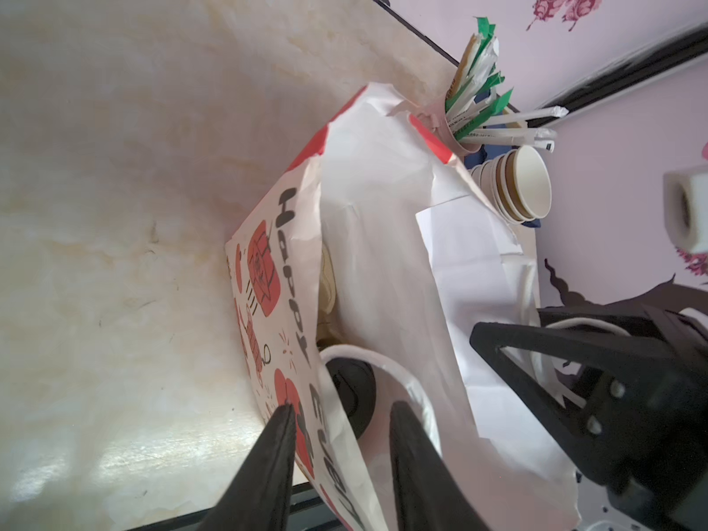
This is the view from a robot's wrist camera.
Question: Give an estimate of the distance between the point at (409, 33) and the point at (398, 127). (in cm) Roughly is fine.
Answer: 54 cm.

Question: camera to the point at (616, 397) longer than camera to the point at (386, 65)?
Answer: No.

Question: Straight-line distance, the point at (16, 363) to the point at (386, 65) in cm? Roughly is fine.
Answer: 59 cm.

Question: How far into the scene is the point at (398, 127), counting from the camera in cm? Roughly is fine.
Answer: 16 cm.

